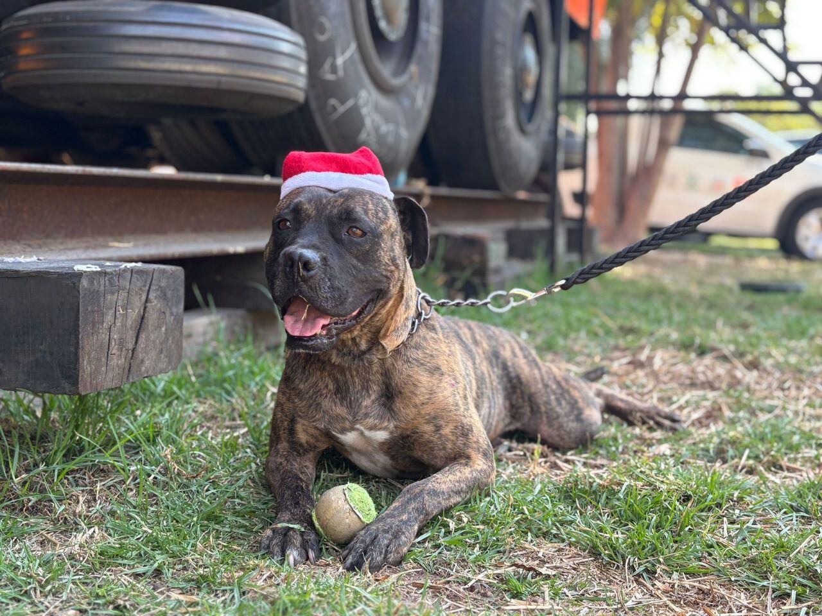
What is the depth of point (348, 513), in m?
2.391
